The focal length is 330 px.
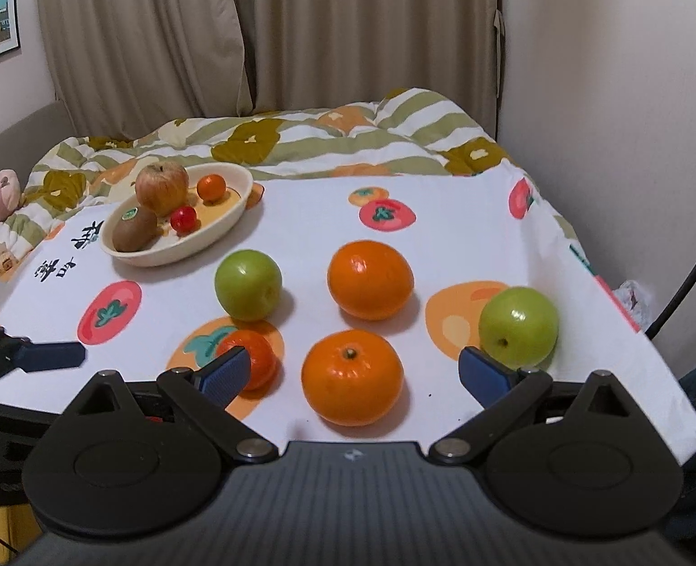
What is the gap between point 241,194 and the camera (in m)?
0.379

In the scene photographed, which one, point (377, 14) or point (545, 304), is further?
point (377, 14)

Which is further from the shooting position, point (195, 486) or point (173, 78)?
point (173, 78)

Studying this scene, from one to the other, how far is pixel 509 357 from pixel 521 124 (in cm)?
118.5

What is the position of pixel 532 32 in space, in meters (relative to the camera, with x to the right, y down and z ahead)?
(0.621, -0.829, 0.762)

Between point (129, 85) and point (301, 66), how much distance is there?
0.861 m

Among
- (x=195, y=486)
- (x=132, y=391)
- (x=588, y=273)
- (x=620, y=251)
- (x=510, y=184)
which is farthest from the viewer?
(x=620, y=251)

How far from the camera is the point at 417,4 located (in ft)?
3.143

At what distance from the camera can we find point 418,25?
1.023 m

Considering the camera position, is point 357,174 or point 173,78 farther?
point 173,78

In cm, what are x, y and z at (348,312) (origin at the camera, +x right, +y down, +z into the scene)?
(0.0, 2.0, 23.3)

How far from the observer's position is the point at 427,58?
1133 mm

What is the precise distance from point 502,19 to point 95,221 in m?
1.455

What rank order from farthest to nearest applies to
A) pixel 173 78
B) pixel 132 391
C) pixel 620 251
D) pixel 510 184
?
pixel 173 78, pixel 620 251, pixel 510 184, pixel 132 391

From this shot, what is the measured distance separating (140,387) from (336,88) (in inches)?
56.13

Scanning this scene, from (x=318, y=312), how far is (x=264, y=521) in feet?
0.713

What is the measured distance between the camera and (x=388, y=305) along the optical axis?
0.726 ft

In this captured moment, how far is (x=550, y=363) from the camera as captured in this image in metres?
0.192

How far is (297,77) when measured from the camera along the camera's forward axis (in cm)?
117.9

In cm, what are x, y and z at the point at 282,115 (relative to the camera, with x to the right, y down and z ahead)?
(-25.8, -65.2, 118.4)

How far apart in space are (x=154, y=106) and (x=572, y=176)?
5.506 ft

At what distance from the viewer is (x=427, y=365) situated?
0.215 meters

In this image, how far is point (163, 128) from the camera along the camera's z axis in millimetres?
1211
